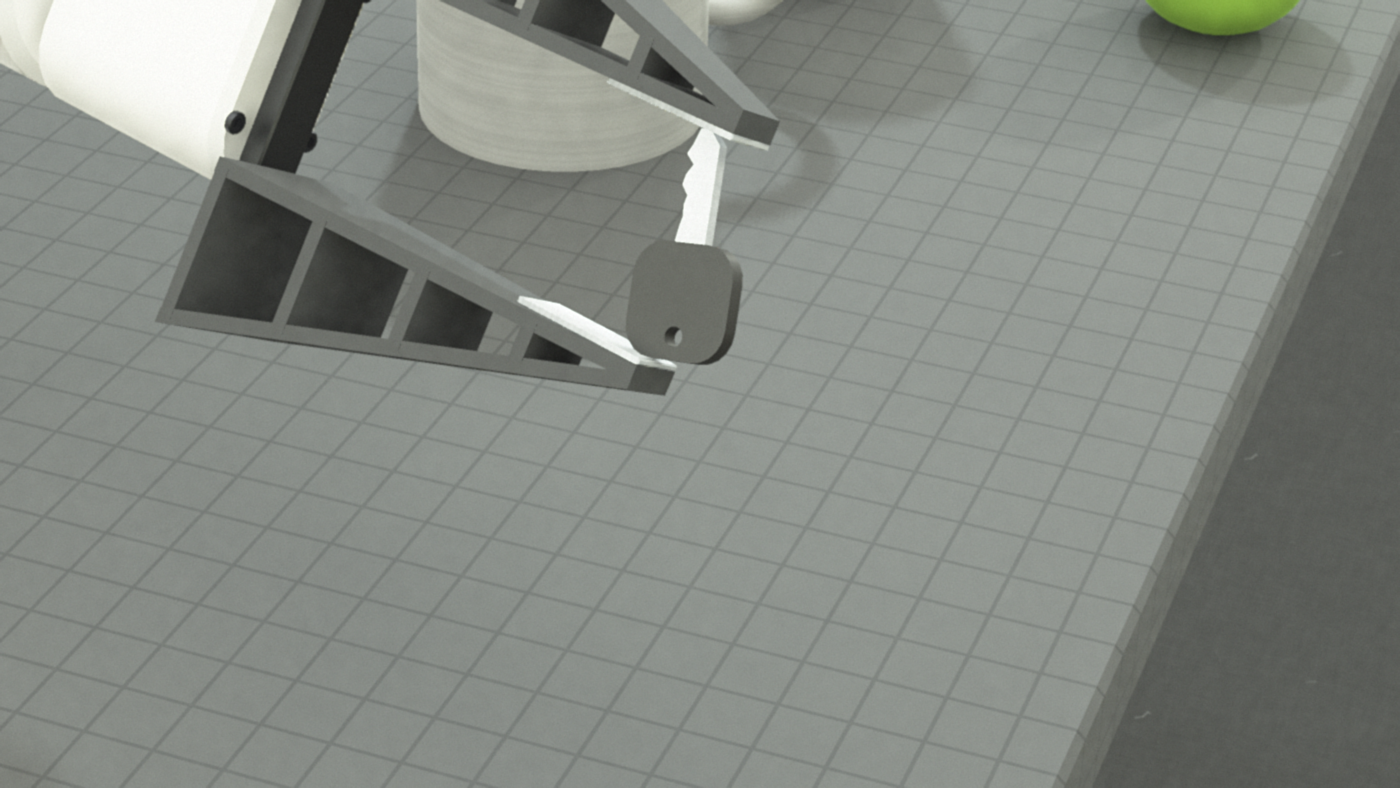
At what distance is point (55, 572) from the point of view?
70.1 centimetres

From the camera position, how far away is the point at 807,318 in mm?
808

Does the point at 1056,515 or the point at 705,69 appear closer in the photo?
the point at 705,69

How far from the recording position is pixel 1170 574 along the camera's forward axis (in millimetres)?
737

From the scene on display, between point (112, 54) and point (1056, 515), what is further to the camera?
point (1056, 515)

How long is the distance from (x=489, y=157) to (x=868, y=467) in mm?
185

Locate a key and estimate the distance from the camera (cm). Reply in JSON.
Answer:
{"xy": [688, 275], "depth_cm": 57.7}

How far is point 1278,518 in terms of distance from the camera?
91.90 inches

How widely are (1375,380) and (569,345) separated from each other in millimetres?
2014

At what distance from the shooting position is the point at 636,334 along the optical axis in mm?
582

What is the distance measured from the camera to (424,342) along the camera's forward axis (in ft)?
1.983

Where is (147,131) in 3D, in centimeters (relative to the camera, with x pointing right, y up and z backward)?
(-11.6, 5.5, -64.1)

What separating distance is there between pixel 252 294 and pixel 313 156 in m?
0.243

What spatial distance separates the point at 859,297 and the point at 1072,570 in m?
0.132

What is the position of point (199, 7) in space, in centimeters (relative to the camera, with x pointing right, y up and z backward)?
(-10.3, 8.0, -63.1)

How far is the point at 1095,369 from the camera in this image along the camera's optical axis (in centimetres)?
79.1

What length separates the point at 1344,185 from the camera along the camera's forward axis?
3.024ft

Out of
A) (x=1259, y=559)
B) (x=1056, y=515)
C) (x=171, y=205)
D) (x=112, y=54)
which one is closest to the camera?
(x=112, y=54)
